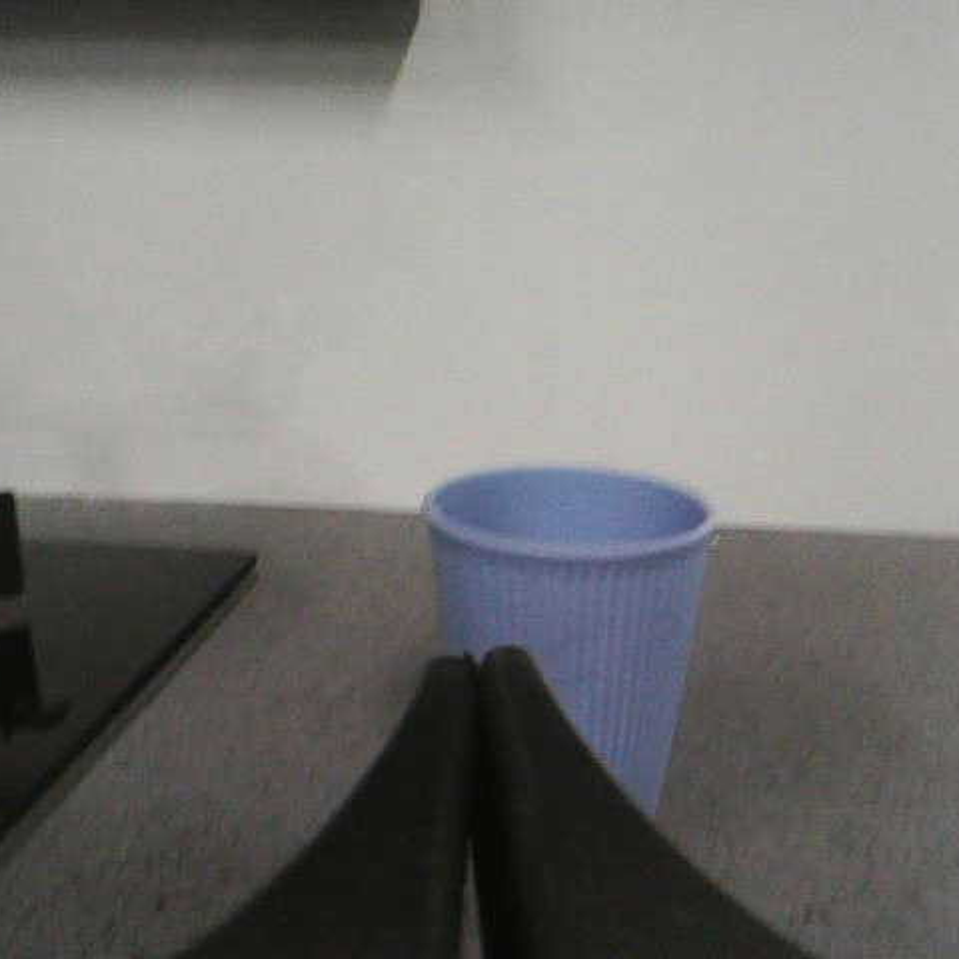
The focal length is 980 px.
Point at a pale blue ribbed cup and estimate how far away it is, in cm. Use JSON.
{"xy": [574, 564], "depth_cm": 23.7}
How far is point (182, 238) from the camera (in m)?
0.572
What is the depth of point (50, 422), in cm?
60.3
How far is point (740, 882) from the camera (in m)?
0.278
